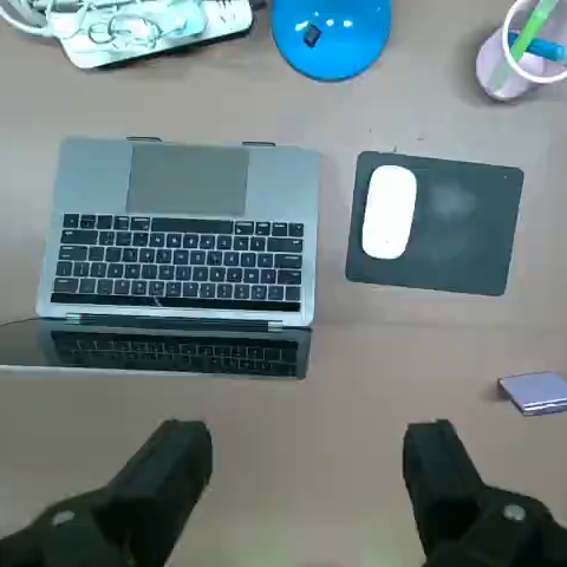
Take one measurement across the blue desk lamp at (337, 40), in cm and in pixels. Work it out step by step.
Actual span ~ 13.0 cm
Opposite edges: (275, 40), (386, 40)
Span in pixels = 386 - 275 = 111 px
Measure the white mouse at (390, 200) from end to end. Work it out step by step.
Actual span ~ 11.3 cm
Opposite edges: (382, 259), (395, 165)
Span in pixels = sqrt((395 - 382)**2 + (259 - 165)**2) = 95 px
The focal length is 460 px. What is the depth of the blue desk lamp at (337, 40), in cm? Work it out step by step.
Distance from the camera = focal length * actual span / span in pixels = 460 * 13.0 / 111 = 53.9 cm
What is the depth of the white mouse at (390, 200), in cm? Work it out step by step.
Distance from the camera = focal length * actual span / span in pixels = 460 * 11.3 / 95 = 54.7 cm
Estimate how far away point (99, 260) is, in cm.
50.9
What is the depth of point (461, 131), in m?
0.558
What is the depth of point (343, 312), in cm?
59.5
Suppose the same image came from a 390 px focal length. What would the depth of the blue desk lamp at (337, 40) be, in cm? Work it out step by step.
Distance from the camera = focal length * actual span / span in pixels = 390 * 13.0 / 111 = 45.7 cm
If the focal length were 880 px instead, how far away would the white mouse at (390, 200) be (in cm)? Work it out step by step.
Distance from the camera = focal length * actual span / span in pixels = 880 * 11.3 / 95 = 104.7 cm
